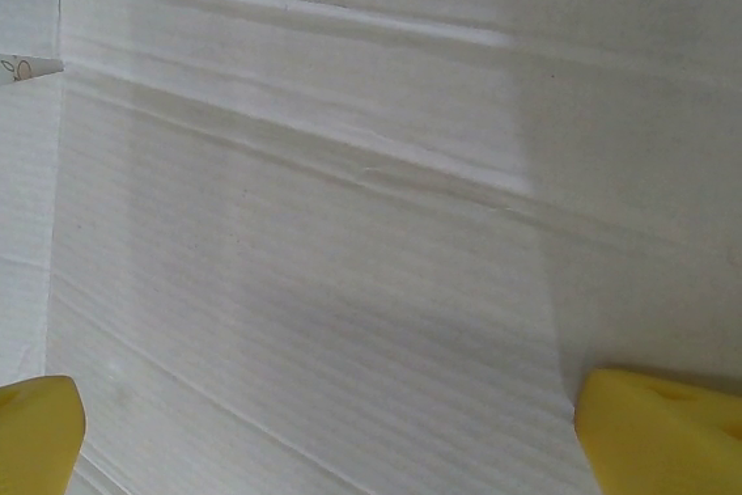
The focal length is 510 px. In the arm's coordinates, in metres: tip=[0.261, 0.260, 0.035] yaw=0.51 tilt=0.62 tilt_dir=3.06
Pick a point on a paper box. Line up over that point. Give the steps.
Paper box: pixel (380, 164)
Spot straight below the gripper: (385, 353)
Gap right in the picture ≈ 0.000 m
Gap up in the picture ≈ 0.041 m
Picture right, in the arm's axes = (cos(yaw), sin(yaw)) = (cos(0.51), sin(0.51)) = (0.873, 0.488)
Picture up, in the arm's axes = (-sin(yaw), cos(yaw)) = (-0.488, 0.873)
Move = gap right * picture right + gap up * picture up = 0.000 * (0.873, 0.488) + 0.041 * (-0.488, 0.873) = (-0.020, 0.036) m
Goal = tip + move = (0.261, 0.260) + (-0.020, 0.036) = (0.241, 0.296) m
Length of the move = sqrt((-0.020)^2 + 0.036^2) = 0.041 m
Lined up to begin with (within 0.02 m)? 0.041 >= 0.02, so no
